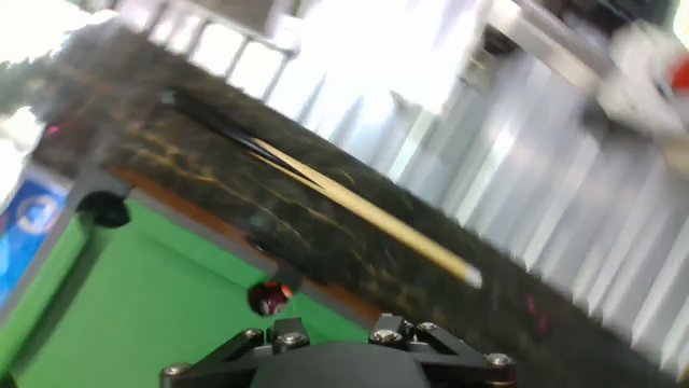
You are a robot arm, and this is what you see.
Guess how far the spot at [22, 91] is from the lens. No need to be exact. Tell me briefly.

The distance from the camera to the spot at [22, 91] is 17 inches.

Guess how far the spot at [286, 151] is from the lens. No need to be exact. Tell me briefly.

The distance from the camera to the spot at [286, 151] is 18 inches.

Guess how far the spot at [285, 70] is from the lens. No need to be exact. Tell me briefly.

The distance from the camera to the spot at [285, 70] is 18 inches.

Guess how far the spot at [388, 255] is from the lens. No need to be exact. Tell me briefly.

The distance from the camera to the spot at [388, 255] is 19 inches.

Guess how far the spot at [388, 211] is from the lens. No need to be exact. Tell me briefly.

The distance from the camera to the spot at [388, 211] is 19 inches.

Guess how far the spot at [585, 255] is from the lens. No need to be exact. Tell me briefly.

The distance from the camera to the spot at [585, 255] is 19 inches.

